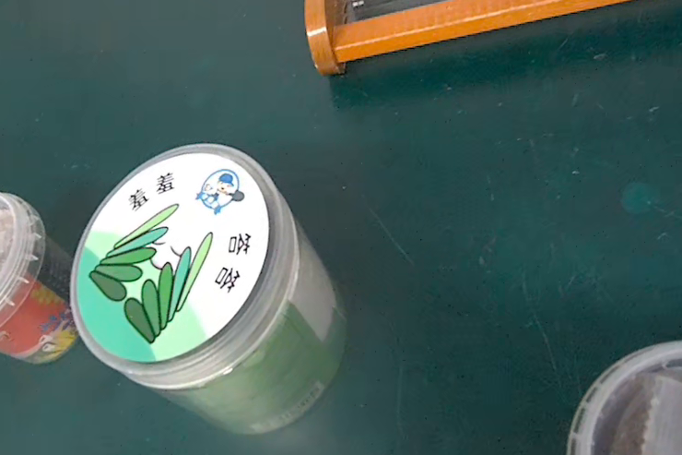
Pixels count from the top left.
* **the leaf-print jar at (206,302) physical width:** 3.0 inches
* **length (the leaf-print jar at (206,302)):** 4.6 inches
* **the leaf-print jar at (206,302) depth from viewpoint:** 8.2 inches
